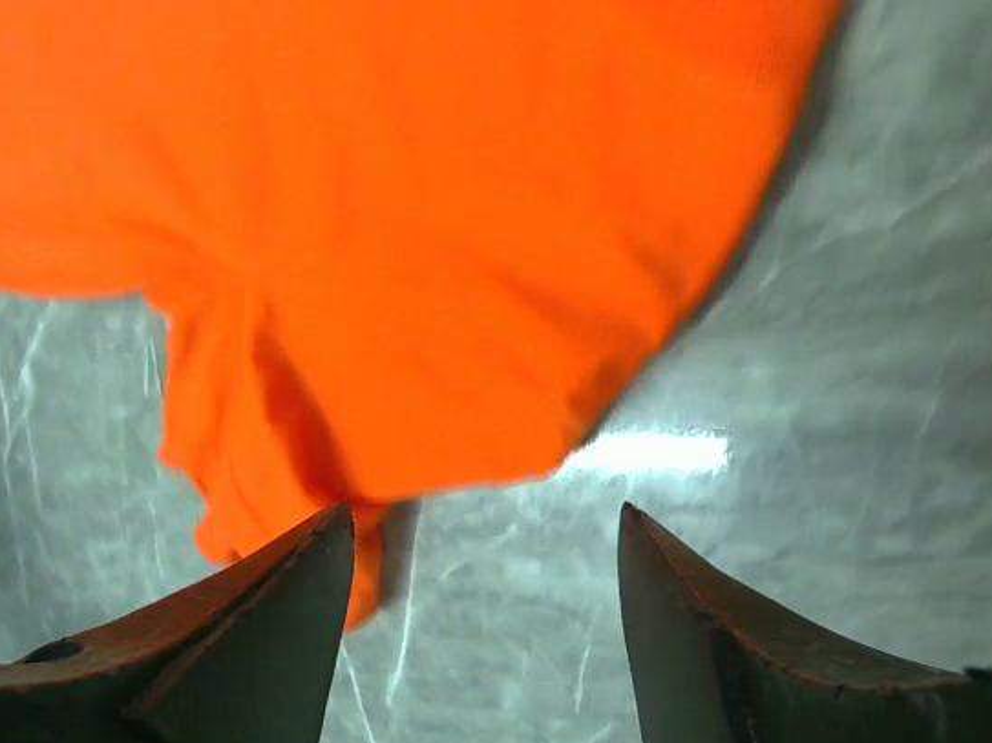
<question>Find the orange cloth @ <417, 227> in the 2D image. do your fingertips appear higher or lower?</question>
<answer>lower</answer>
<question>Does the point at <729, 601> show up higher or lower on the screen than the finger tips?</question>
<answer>lower</answer>
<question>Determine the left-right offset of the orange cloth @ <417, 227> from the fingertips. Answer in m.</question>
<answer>left: 0.025 metres</answer>
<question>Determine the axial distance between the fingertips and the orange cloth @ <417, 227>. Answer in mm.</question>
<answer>120 millimetres</answer>
